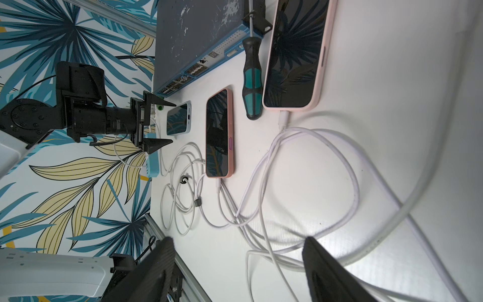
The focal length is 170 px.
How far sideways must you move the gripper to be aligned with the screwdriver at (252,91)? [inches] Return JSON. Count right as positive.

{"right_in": 0.7}

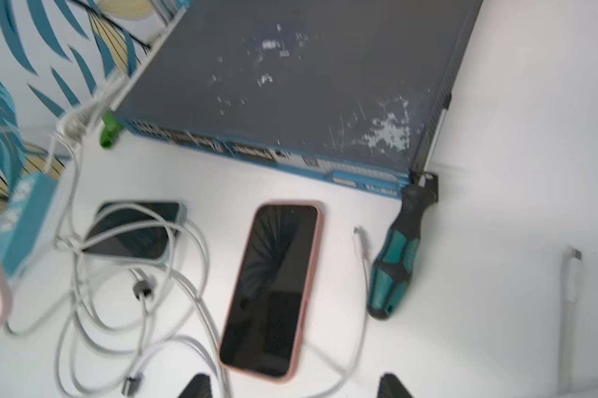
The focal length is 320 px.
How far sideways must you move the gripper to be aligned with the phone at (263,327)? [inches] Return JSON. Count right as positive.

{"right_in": -1.0}

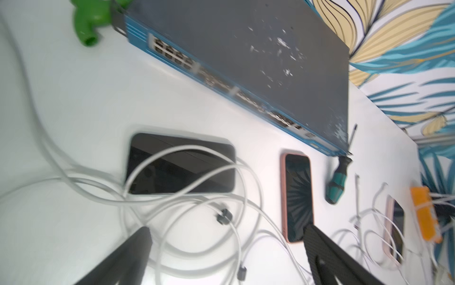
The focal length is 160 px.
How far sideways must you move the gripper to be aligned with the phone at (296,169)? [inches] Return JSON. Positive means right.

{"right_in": 5.3}

